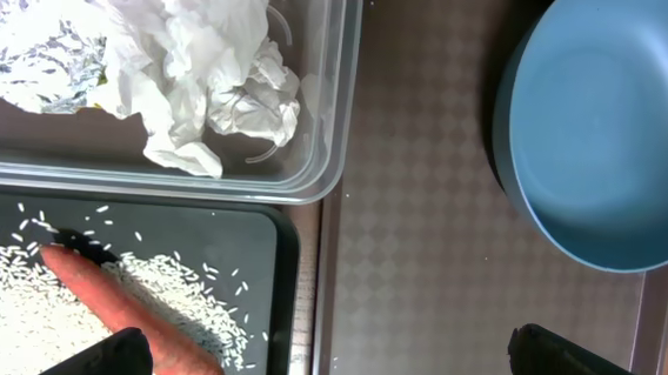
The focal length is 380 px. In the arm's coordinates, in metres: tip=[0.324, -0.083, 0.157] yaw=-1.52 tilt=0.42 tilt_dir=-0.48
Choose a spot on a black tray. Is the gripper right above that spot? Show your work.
Black tray: at (234, 235)
Going straight down, the gripper lands at: (271, 239)
Error right in the image ~ -0.023 m
Error up in the image ~ 0.002 m
Image right, in the arm's axes = (cos(yaw), sin(yaw)) = (cos(-1.52), sin(-1.52)) = (0.051, -0.999)
Image up, in the arm's axes = (-sin(yaw), cos(yaw)) = (0.999, 0.051)
Move = error right * image right + error up * image up = -0.023 * (0.051, -0.999) + 0.002 * (0.999, 0.051) = (0.001, 0.023) m
Target = tip + move = (0.324, -0.083) + (0.001, 0.023) = (0.325, -0.060) m
Distance to move = sqrt(0.001**2 + 0.023**2) = 0.023 m
Lined up (within 0.02 m)? 0.023 >= 0.02, so no
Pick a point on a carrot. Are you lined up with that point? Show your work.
Carrot: at (187, 368)
Going straight down, the gripper lands at: (271, 239)
Error right in the image ~ -0.051 m
Error up in the image ~ -0.073 m
Image right, in the arm's axes = (cos(yaw), sin(yaw)) = (cos(-1.52), sin(-1.52)) = (0.051, -0.999)
Image up, in the arm's axes = (-sin(yaw), cos(yaw)) = (0.999, 0.051)
Move = error right * image right + error up * image up = -0.051 * (0.051, -0.999) + (-0.073) * (0.999, 0.051) = (-0.076, 0.047) m
Target = tip + move = (0.324, -0.083) + (-0.076, 0.047) = (0.248, -0.036) m
Distance to move = sqrt((-0.076)**2 + 0.047**2) = 0.089 m
Lined up (within 0.02 m)? 0.089 >= 0.02, so no
